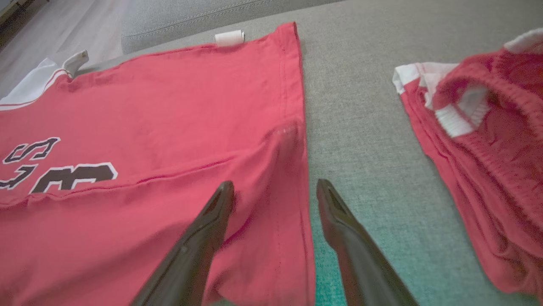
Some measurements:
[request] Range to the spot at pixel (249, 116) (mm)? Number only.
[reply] 155
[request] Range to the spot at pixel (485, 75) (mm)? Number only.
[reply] 97
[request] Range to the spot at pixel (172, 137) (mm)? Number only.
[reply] 158
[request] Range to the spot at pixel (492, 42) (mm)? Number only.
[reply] 165
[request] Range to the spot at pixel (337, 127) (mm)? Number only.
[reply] 142
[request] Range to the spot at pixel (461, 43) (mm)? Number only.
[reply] 168
